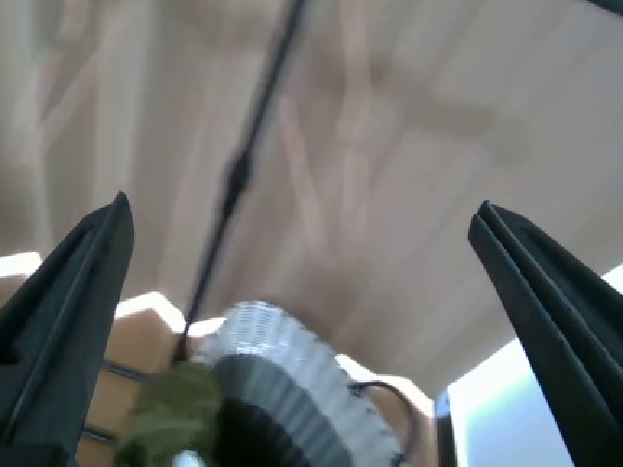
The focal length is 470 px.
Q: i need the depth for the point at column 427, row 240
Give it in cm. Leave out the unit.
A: 105.3
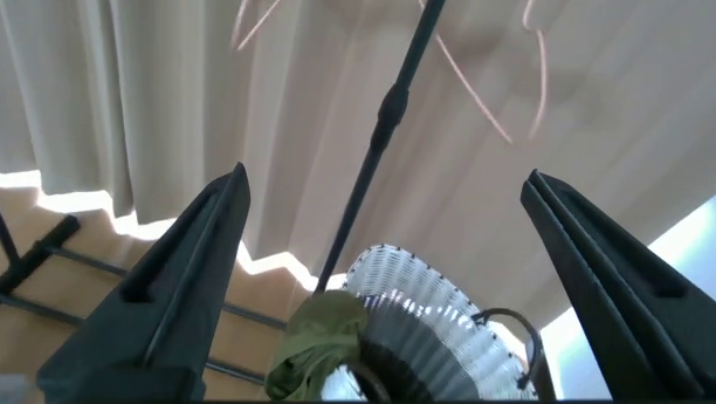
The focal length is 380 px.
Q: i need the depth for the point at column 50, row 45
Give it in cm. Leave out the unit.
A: 77.6
